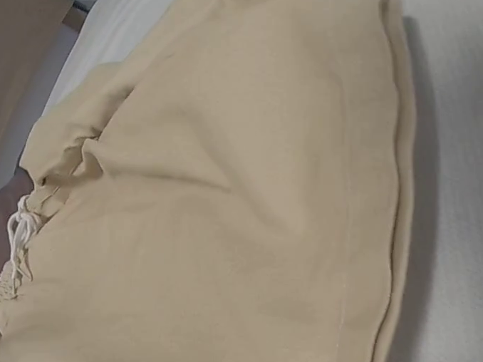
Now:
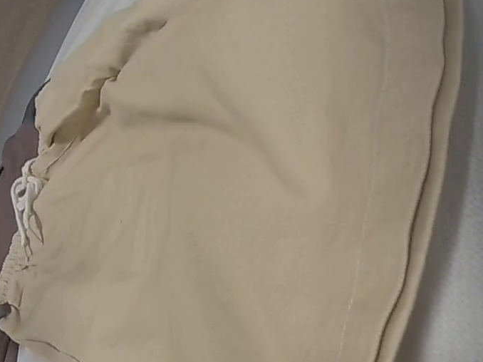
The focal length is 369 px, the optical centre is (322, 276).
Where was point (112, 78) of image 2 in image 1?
[94, 137]
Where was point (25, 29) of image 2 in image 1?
[15, 76]
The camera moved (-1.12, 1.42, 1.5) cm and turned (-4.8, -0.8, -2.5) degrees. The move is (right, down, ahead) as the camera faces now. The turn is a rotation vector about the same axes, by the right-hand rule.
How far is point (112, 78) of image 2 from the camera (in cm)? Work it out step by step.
Match in image 1: (94, 137)
Lens distortion: too large to triangulate
Estimated depth ≈ 22.9 cm
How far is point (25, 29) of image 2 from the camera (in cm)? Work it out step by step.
Match in image 1: (15, 76)
Lens distortion: too large to triangulate
Estimated depth ≈ 77.8 cm
